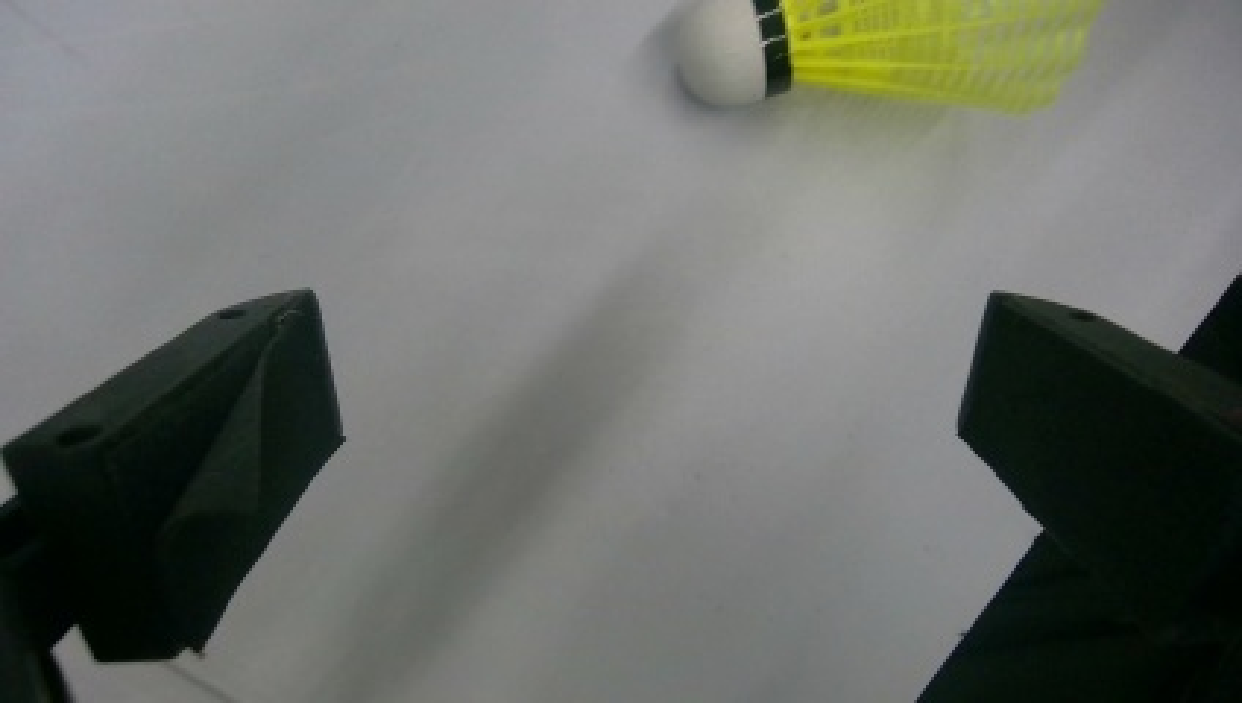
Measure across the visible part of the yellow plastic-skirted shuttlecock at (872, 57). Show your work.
Real span ≈ 8.6 cm
Endpoints: (681, 57), (1079, 57)
Span in pixels = 1079 - 681 = 398 px
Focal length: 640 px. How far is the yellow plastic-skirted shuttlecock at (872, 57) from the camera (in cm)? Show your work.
Distance from the camera = focal length × real span / span in pixels = 640 × 8.6 / 398 = 13.8 cm
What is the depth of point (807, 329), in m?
0.177
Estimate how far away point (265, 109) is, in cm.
14.8
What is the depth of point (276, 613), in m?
0.155
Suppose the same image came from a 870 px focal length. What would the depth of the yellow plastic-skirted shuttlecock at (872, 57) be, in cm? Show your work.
Distance from the camera = focal length × real span / span in pixels = 870 × 8.6 / 398 = 18.8 cm
